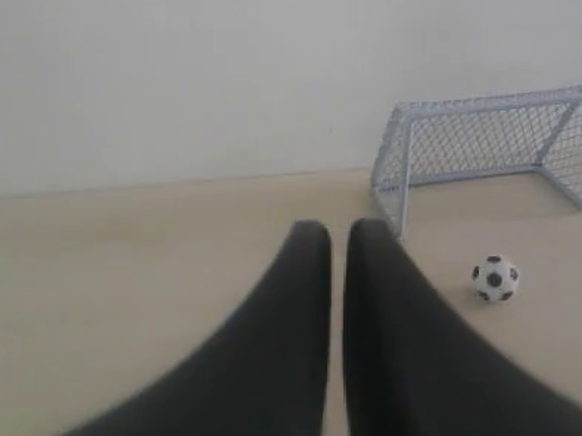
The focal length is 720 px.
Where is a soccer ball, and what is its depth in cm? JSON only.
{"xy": [495, 279], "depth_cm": 57.2}
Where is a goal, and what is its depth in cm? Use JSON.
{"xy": [547, 133], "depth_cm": 75.4}
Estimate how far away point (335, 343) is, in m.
0.111
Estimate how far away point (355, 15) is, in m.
0.699
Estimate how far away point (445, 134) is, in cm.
73.5
